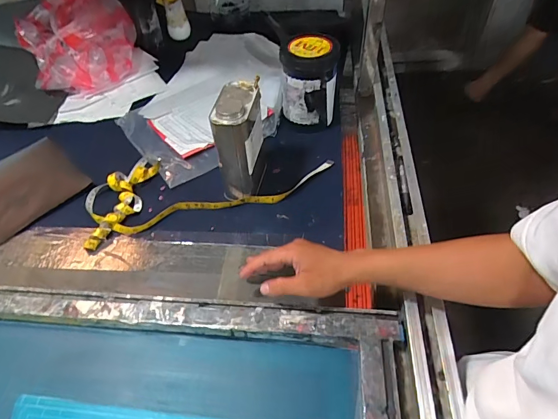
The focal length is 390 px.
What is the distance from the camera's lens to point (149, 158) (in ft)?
2.449

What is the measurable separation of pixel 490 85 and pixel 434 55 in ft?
1.431

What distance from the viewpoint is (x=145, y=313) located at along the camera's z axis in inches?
20.62

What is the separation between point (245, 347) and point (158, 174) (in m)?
0.373

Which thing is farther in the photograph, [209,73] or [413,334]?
[209,73]

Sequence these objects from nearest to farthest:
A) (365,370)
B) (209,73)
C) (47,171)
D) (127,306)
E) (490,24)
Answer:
(365,370) < (127,306) < (47,171) < (209,73) < (490,24)

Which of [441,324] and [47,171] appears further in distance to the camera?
[47,171]

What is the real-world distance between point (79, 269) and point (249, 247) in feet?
0.899

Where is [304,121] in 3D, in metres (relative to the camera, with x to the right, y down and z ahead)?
(0.049, -0.176, 0.774)

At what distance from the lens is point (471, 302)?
47.8 centimetres

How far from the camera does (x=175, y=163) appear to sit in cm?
74.4

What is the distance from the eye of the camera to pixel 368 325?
50.7 cm

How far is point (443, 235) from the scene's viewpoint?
231.6 cm

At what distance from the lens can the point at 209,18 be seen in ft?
3.420

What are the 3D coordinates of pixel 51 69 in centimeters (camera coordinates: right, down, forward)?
(-52.3, -32.0, 85.6)

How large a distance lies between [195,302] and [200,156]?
1.080 ft

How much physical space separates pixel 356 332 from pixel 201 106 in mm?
598

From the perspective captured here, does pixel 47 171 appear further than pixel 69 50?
No

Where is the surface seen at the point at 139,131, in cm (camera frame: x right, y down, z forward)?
(-29.4, -16.5, 79.9)

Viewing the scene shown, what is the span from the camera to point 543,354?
1.011 ft

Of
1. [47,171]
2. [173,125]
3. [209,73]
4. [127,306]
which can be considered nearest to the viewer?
[127,306]

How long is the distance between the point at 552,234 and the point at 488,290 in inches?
4.50

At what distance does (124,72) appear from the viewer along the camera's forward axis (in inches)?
36.61
